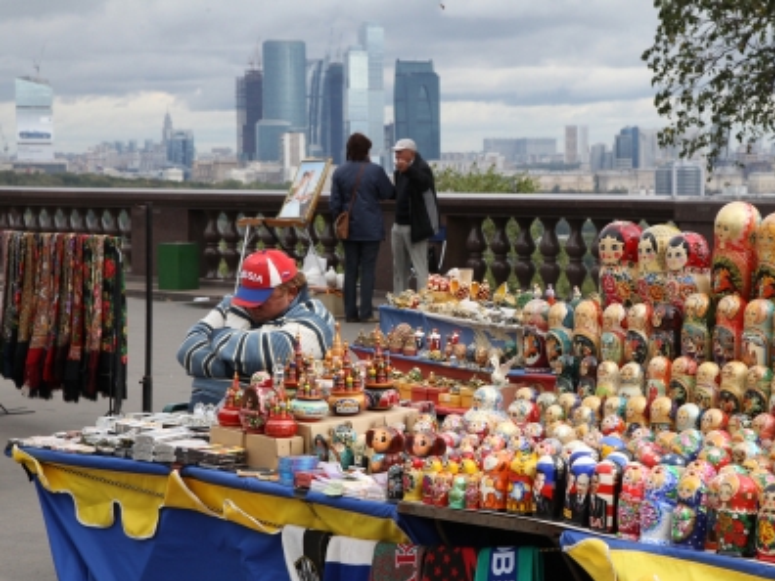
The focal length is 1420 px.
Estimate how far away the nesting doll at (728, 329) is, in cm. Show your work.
Edges: (730, 294), (721, 364)
True size ≈ 26.5 cm
Size in pixels = √((730 − 721)² + (364 − 294)²) = 71 px
Distance = focal length × true size ÷ size in pixels = 1420 × 26.5 ÷ 71 = 530.0 cm
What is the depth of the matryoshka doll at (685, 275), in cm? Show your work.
Edges: (680, 232), (681, 310)
True size ≈ 30.2 cm
Size in pixels = √((681 − 680)² + (310 − 232)²) = 78 px
Distance = focal length × true size ÷ size in pixels = 1420 × 30.2 ÷ 78 = 549.8 cm
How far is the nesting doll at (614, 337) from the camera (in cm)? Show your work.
Edges: (615, 302), (610, 361)
True size ≈ 23.6 cm
Size in pixels = √((615 − 610)² + (361 − 302)²) = 59 px
Distance = focal length × true size ÷ size in pixels = 1420 × 23.6 ÷ 59 = 568.0 cm
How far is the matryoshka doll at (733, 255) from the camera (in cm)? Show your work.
Edges: (739, 200), (727, 294)
True size ≈ 35.8 cm
Size in pixels = √((739 − 727)² + (294 − 200)²) = 95 px
Distance = focal length × true size ÷ size in pixels = 1420 × 35.8 ÷ 95 = 535.1 cm
